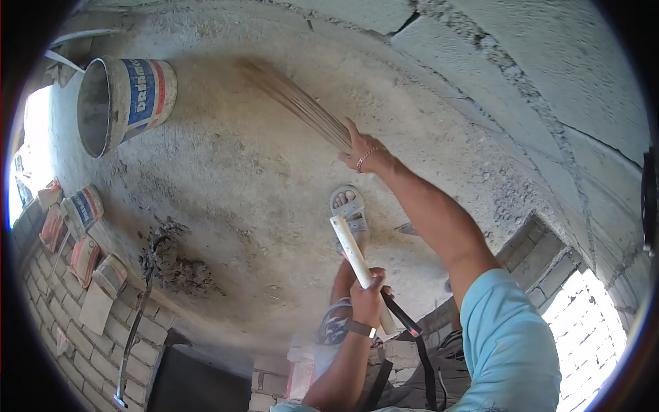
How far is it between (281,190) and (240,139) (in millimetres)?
225

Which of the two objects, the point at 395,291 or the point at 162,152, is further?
the point at 395,291

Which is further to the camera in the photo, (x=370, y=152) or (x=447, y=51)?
(x=370, y=152)

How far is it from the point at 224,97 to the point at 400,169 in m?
0.57

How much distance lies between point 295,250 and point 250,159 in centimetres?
41.3

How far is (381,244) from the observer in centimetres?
82.2

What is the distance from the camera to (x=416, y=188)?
1.085 ft

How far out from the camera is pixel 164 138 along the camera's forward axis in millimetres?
604

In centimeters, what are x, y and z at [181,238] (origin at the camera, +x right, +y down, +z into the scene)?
(-75.8, 18.5, 84.0)

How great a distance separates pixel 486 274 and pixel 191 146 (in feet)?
2.88

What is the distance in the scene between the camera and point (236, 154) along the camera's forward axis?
2.132 feet

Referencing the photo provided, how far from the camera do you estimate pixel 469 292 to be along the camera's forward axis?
0.19m

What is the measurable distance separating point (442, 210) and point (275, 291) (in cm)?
97.1

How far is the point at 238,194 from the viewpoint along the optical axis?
0.72 m

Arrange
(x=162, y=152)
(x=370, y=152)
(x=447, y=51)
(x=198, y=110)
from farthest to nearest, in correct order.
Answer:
(x=162, y=152), (x=198, y=110), (x=370, y=152), (x=447, y=51)

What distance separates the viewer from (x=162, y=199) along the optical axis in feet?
2.42

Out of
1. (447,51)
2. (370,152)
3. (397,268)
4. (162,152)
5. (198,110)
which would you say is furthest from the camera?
(397,268)

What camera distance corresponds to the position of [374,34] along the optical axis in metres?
0.33

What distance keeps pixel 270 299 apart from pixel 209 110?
3.187 feet

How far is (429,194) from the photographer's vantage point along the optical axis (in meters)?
0.31

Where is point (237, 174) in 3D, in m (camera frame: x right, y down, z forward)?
(-0.341, -0.093, 0.685)

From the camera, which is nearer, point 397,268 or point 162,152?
point 162,152

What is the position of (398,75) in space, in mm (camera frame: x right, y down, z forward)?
(183, -359, 508)
